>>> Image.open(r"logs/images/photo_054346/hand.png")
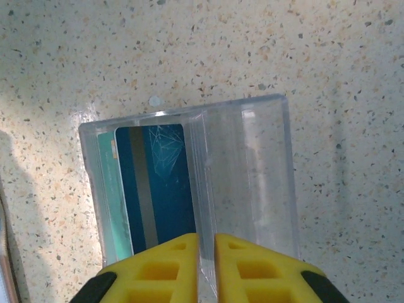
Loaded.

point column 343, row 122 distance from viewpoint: 6.2 inches.
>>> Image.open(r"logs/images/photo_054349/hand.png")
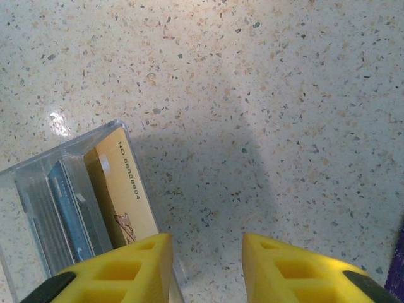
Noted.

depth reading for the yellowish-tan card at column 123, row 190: 4.3 inches.
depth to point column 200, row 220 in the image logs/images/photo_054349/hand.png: 6.4 inches.
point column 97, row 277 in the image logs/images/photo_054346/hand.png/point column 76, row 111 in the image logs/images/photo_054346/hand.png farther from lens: Point column 76, row 111 in the image logs/images/photo_054346/hand.png.
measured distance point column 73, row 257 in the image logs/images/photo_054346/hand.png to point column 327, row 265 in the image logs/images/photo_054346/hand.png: 7.2 inches.
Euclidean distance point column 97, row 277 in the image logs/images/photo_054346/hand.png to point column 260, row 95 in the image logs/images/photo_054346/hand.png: 5.4 inches.
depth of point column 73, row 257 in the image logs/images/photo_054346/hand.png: 7.2 inches.
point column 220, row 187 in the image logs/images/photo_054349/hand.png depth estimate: 6.3 inches.
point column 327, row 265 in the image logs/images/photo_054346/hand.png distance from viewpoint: 6.6 inches.
